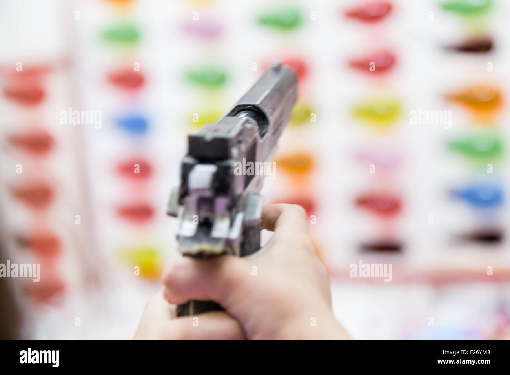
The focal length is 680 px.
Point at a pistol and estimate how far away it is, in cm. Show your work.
Pixel: (222, 177)
Edges: (177, 314), (277, 62)
Span in pixels = √((277 - 177)² + (314 - 62)²) = 271 px
Actual span ≈ 14.0 cm
Distance = focal length × actual span / span in pixels = 680 × 14.0 / 271 = 35.1 cm
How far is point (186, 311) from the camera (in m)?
0.370
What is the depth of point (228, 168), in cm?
33.9
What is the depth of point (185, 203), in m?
0.344
